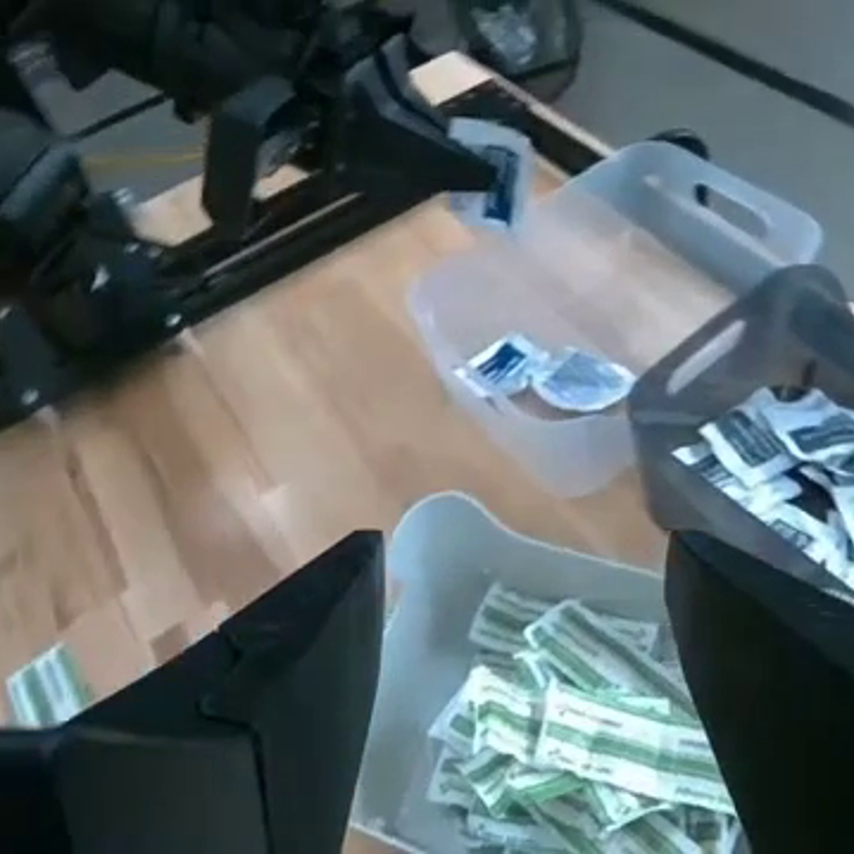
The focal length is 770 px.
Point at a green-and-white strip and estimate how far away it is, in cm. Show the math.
Location: (46, 686)
Opposite edges: (12, 711), (78, 673)
Apparent span = √((78 − 12)² + (711 − 673)²) = 76 px
True span ≈ 3.9 cm
Depth = focal length × true span / apparent span = 770 × 3.9 / 76 = 39.5 cm
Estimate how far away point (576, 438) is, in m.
0.43
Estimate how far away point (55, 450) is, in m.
0.52
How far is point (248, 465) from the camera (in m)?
0.48
